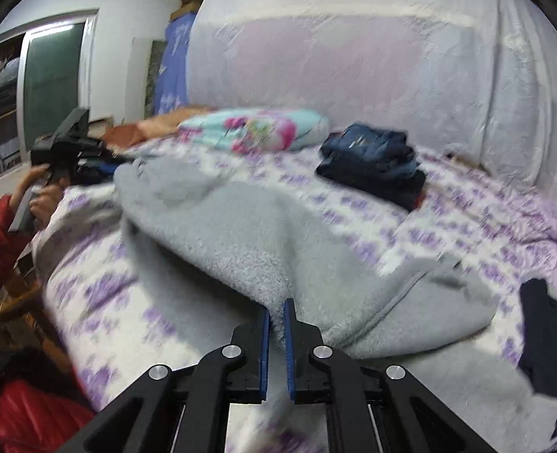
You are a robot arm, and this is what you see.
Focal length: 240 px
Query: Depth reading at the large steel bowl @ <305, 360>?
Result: Not visible.
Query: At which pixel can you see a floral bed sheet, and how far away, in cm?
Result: <94, 292>, 18.6 cm
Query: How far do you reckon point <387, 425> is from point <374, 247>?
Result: 29.9 cm.
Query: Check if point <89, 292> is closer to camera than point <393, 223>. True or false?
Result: True.
